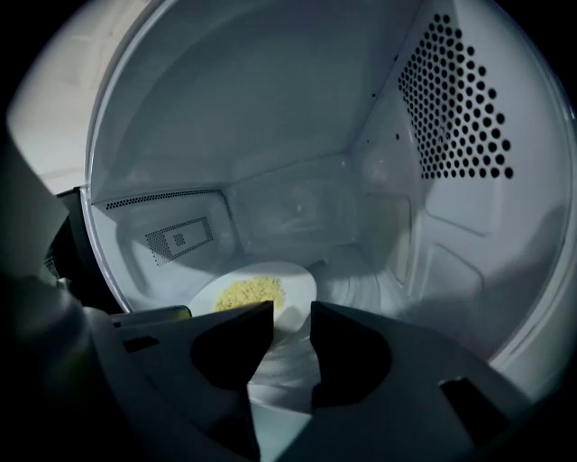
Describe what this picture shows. The view looks into the inside of what appears to be a microwave, with pale walls and vent holes. A white plate with a pile of pale yellow, grainy food sits inside. Dark gripper fingers reach in from the bottom of the picture.
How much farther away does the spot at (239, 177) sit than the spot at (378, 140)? Around 16.9 cm
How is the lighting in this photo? The lighting is dim and bluish, with very dark corners around the edge.
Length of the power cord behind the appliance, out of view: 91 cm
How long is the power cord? The power cord is 91 cm long.
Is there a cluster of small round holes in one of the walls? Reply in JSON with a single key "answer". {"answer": "yes"}
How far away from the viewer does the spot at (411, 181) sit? Around 6.1 cm
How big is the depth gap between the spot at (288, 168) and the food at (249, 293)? Around 10.9 cm
